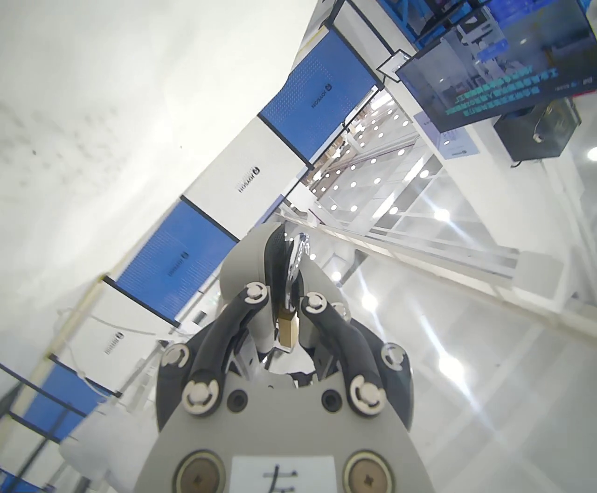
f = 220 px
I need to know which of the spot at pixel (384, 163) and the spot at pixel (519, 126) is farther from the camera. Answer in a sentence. Of the spot at pixel (384, 163) and the spot at pixel (519, 126), the one farther from the camera is the spot at pixel (384, 163).
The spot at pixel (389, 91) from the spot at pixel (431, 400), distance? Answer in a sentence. The distance from the spot at pixel (389, 91) to the spot at pixel (431, 400) is 508 cm.
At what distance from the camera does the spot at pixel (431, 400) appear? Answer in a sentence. The spot at pixel (431, 400) lies at roughly 377 cm from the camera.
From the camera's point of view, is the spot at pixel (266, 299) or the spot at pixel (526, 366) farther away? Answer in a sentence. Between the spot at pixel (266, 299) and the spot at pixel (526, 366), the one that lies farther from the camera is the spot at pixel (526, 366).
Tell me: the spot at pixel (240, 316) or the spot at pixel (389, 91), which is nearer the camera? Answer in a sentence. Checking the spot at pixel (240, 316) against the spot at pixel (389, 91), the one with less depth is the spot at pixel (240, 316).
